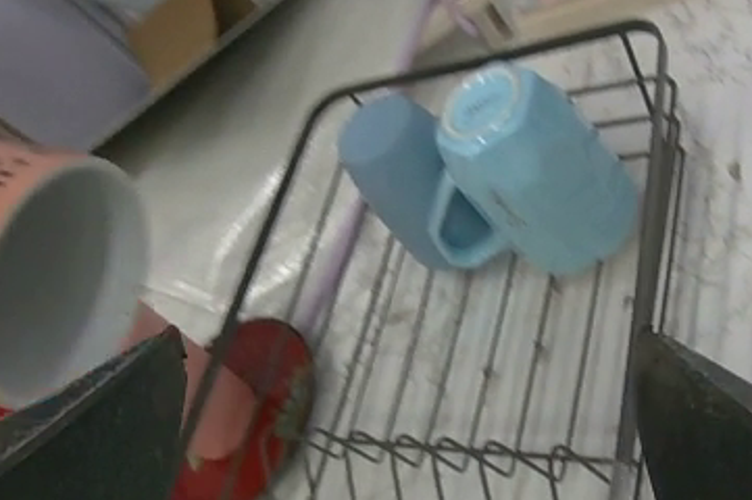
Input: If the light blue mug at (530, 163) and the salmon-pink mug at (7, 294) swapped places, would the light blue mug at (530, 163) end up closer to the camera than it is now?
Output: yes
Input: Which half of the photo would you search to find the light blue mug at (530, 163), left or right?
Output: right
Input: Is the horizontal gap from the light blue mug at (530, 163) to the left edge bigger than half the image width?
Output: yes
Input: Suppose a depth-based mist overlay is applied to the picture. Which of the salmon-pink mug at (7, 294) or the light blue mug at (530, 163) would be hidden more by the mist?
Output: the light blue mug
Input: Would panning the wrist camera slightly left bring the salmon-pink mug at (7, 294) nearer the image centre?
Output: yes
